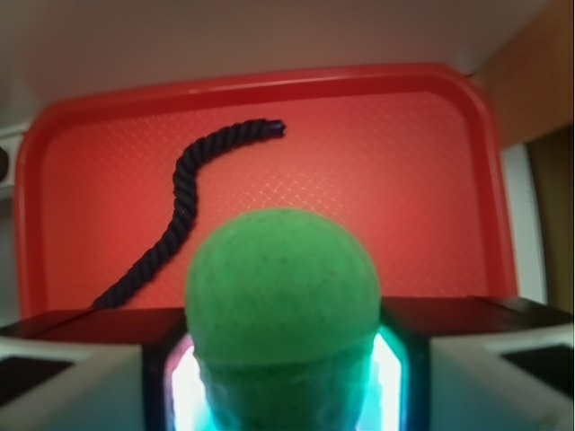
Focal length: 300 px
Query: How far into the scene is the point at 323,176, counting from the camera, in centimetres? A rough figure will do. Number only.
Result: 24
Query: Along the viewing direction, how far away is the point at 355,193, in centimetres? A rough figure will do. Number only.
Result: 24
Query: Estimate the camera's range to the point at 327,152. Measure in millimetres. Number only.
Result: 239
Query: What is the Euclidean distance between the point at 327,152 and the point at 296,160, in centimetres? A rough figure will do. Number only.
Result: 3
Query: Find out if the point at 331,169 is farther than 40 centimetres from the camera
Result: no
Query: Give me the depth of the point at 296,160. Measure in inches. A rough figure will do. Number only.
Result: 9
